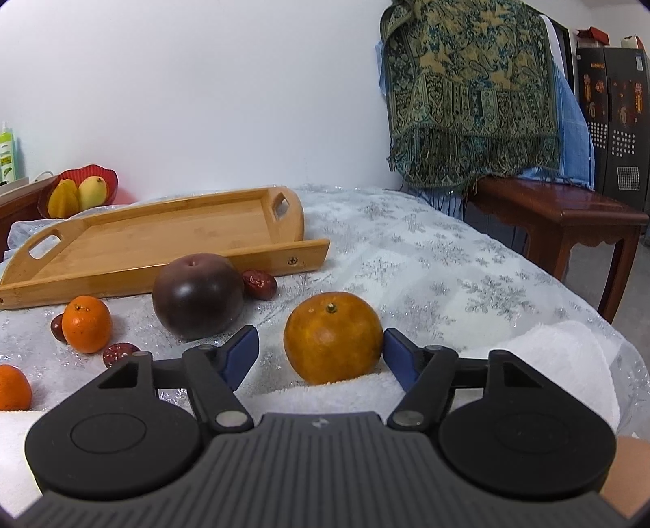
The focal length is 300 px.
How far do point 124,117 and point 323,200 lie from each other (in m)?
0.596

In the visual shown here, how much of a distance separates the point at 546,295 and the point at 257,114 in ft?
2.320

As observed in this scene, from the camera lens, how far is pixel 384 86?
675mm

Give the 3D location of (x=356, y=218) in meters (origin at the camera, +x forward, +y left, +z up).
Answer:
(0.397, -0.045, 0.055)

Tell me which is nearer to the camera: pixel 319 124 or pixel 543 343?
pixel 543 343

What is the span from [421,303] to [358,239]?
0.122 meters

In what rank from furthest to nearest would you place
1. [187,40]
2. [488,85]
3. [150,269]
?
1. [488,85]
2. [187,40]
3. [150,269]

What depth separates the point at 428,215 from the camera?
0.426 m

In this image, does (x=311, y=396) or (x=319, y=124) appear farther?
(x=319, y=124)

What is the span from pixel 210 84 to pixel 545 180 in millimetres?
925

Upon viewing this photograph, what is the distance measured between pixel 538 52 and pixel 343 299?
3.430 ft

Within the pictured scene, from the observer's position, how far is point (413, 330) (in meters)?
0.194

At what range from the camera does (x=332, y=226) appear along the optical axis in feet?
1.197

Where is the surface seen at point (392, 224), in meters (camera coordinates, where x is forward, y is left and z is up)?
(0.372, -0.088, 0.045)

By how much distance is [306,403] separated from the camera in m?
0.126

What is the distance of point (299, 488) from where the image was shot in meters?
0.038

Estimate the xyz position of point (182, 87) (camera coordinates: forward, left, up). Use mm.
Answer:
(611, 351, 434)

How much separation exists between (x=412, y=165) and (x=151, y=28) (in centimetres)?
76.0

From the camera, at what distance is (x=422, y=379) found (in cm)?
7.4

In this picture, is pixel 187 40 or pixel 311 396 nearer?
pixel 311 396

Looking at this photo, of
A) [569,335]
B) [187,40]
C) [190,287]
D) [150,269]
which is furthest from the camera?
[187,40]

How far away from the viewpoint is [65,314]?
6.02 inches

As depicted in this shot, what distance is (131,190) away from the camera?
27.00 inches
